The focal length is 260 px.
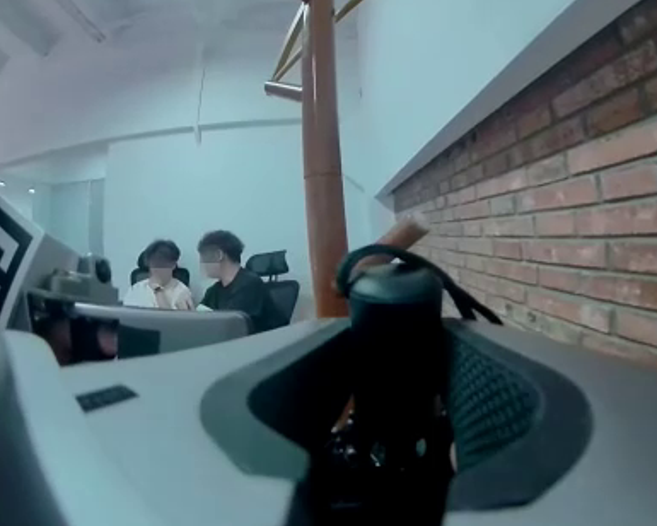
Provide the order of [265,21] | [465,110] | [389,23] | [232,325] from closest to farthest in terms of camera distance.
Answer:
1. [232,325]
2. [465,110]
3. [389,23]
4. [265,21]

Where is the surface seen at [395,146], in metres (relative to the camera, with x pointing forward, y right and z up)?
(1.050, 0.290, 0.524)

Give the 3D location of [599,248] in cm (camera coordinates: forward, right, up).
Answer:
(29.0, 44.8, -0.8)

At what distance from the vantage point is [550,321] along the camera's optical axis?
0.45 m

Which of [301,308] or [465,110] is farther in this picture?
[301,308]

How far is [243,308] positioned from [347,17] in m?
2.59

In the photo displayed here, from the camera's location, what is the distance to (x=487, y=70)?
1.030ft

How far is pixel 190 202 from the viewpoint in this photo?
2.06 meters

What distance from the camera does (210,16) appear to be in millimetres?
1720

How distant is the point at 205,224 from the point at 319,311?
6.961 feet

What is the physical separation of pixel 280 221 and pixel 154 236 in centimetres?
111.4

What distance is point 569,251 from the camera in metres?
0.36

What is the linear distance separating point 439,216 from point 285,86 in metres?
0.94

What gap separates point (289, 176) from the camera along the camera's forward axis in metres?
2.00

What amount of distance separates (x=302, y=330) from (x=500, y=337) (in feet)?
0.23

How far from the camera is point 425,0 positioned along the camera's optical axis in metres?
0.46

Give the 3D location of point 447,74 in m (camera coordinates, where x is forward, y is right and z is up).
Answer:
(0.452, 0.270, 0.441)

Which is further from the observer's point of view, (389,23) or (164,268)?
(164,268)

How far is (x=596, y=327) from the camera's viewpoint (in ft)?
1.05

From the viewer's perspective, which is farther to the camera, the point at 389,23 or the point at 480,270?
the point at 389,23

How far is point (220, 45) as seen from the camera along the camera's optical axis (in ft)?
6.21

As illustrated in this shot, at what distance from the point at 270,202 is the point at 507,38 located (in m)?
1.94

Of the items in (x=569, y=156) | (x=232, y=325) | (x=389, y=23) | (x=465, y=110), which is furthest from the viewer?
(x=389, y=23)
